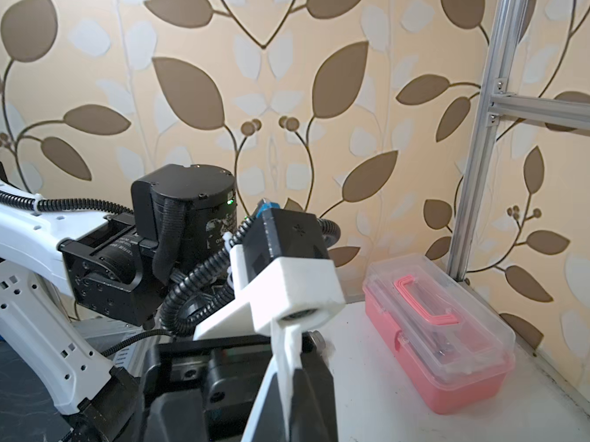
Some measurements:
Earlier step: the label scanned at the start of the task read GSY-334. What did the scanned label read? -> The scanned label read GSY-334.
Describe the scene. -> A black and white robot arm with ribbed black cables stands over a pale work surface. To the right is a pink plastic case with a clear lid, next to a metal frame. The wall behind is covered in beige wallpaper with brown and white leaves.
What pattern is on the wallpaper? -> Leaves on curling stems
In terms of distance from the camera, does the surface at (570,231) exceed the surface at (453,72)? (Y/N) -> N
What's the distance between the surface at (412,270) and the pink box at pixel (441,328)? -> Around 14.9 cm
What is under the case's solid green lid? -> The case's lid is clear, not solid green, and some small items can be faintly seen through it.
